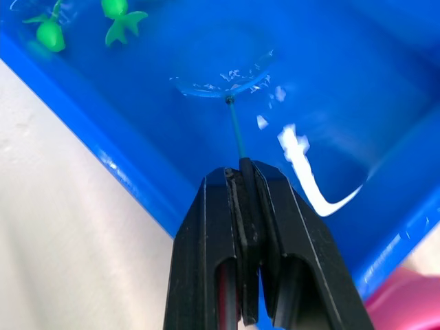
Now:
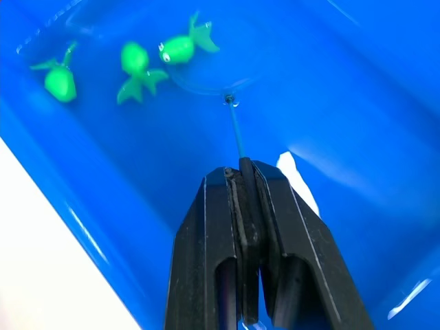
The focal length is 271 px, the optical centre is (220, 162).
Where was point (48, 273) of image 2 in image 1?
[71, 201]
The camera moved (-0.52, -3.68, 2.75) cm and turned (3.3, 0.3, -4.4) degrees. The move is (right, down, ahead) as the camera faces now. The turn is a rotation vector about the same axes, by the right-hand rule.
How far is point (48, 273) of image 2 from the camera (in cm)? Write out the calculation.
In image 1: (71, 201)
Lens distortion: small
With the camera's turn undone = (71, 201) rotated by (-3.3, -0.3, 4.4) degrees = (65, 205)
Parallax in y = 205 - 273 = -68 px
Pixels from centre = 205 - 162 = 43 px
Depth = (focal length * move down - pixels from centre * move ahead) / parallax = (271 * (-3.68) - 43 * 2.75) / (-68) = (-997.28 - 118.25) / (-68) = -1115.53 / (-68) = 16.4 cm
